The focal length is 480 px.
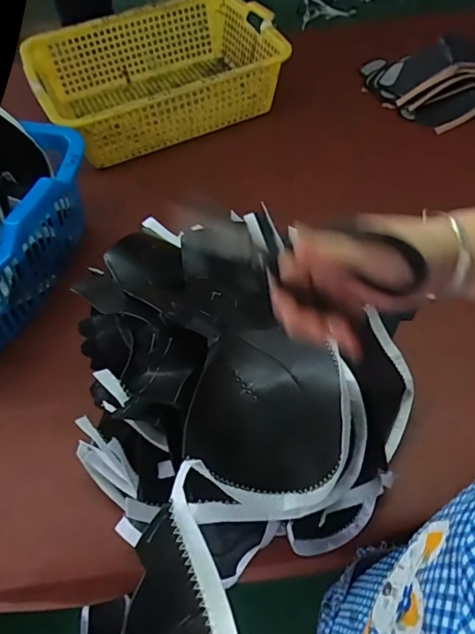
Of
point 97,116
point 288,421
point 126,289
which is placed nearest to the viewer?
point 288,421

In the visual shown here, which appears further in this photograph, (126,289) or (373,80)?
(373,80)

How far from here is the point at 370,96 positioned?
1.123 meters

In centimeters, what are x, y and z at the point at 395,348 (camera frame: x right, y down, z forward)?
(19.9, 4.0, 60.7)

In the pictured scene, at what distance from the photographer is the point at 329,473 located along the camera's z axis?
1.385 feet

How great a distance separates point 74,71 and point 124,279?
911mm

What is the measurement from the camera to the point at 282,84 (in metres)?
1.088

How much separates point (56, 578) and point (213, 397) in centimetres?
32.0

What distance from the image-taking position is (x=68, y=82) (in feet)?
3.971

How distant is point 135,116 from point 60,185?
320 mm

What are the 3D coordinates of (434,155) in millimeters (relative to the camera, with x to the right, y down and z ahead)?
(453, -372, 1110)

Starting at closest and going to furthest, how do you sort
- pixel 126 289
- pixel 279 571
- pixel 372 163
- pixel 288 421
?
pixel 288 421 → pixel 126 289 → pixel 279 571 → pixel 372 163

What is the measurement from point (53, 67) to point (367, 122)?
76.0cm

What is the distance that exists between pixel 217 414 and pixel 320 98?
0.908m

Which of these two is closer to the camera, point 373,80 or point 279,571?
point 279,571

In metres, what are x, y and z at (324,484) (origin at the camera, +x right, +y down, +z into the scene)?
(0.076, 0.147, 0.420)

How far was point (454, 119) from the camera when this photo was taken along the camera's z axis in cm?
105.1

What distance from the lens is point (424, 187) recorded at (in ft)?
3.873

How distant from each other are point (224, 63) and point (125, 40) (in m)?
0.252

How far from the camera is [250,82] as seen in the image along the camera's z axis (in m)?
1.039

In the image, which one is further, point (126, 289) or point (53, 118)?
point (53, 118)

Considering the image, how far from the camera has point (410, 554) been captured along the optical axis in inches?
11.01

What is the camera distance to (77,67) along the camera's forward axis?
121.4 centimetres
